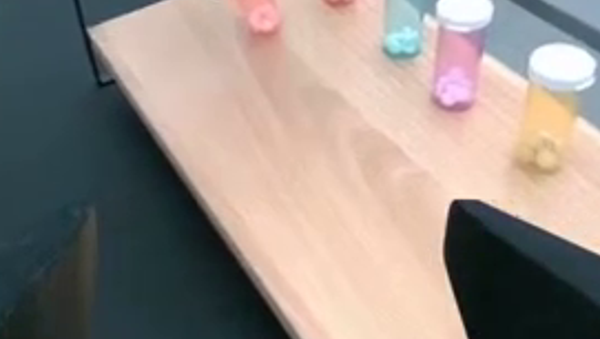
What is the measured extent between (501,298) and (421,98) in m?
0.33

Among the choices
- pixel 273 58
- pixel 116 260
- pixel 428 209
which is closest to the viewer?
pixel 428 209

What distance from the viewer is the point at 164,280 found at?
38.7 centimetres

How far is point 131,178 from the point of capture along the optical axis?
1.443 ft

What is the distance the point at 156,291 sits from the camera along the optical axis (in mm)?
382

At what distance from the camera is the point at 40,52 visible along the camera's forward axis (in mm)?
535

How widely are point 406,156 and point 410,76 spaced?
0.07m

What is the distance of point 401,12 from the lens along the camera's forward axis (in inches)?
16.97

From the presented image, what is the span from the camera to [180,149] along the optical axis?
39.5cm

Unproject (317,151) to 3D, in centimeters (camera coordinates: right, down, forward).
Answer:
(0.8, -1.0, 39.0)

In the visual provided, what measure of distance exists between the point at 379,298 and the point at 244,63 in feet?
0.60

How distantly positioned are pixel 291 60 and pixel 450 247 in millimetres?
346

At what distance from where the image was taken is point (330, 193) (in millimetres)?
369

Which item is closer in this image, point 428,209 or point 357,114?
point 428,209

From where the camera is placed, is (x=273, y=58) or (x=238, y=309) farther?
(x=273, y=58)

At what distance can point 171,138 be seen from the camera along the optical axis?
40.3 cm

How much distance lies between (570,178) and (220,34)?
0.23 meters

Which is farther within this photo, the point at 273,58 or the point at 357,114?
the point at 273,58

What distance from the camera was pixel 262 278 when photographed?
336mm

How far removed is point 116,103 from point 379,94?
0.19m

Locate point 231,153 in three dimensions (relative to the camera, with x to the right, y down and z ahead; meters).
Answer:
(-0.038, -0.009, 0.391)

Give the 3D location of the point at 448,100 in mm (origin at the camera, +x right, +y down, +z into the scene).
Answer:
(80, -39, 407)

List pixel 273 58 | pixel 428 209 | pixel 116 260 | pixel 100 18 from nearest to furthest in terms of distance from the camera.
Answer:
1. pixel 428 209
2. pixel 116 260
3. pixel 273 58
4. pixel 100 18
